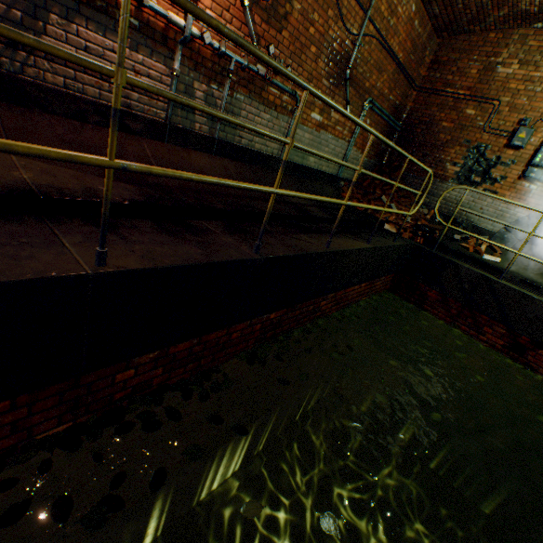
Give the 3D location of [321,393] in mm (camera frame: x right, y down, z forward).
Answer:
(1202, 2951, 7103)

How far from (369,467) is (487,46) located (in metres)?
9.99

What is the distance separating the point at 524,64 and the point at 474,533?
9837mm

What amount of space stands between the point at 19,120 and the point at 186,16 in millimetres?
2113

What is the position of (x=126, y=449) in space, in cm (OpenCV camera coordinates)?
(-127, 156, 261)

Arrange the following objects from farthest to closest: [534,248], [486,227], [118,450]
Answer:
[486,227] → [534,248] → [118,450]

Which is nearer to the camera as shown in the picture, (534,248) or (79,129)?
(79,129)

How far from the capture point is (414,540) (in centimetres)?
557

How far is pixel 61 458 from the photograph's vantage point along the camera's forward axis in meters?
2.11

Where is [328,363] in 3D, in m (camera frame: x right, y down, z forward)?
(1.21, 1.93, 6.21)

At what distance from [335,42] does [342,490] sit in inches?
337

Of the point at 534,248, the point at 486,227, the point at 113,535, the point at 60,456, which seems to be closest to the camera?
the point at 60,456

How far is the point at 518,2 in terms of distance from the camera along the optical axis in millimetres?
5764

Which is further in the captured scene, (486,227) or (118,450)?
(486,227)

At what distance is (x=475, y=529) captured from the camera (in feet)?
18.7

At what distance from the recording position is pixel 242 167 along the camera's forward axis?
4606 millimetres

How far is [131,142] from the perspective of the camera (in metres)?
3.31

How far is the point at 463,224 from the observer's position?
24.4 feet

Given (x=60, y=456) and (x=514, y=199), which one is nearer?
(x=60, y=456)

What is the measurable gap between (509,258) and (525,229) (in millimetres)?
767

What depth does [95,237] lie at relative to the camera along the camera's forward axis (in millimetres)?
1932

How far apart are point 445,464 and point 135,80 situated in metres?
8.22

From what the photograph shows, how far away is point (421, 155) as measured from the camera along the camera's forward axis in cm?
798
